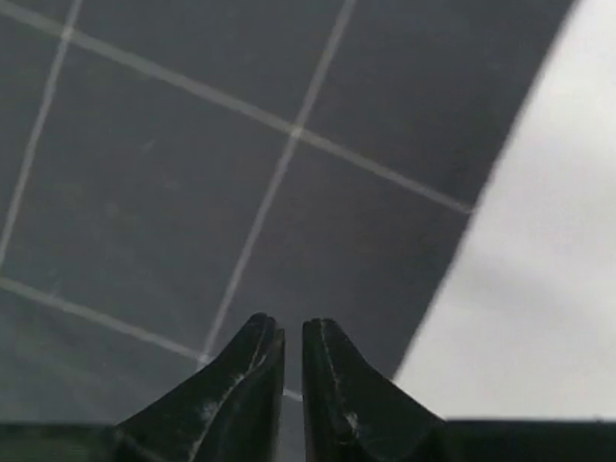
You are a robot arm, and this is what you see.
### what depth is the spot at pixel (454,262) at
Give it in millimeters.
233

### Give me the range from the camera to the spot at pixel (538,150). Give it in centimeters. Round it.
23

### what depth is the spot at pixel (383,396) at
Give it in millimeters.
89

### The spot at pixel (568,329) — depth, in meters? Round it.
0.24

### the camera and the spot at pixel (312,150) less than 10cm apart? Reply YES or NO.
NO

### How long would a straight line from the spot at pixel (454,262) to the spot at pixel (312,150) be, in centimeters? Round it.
7

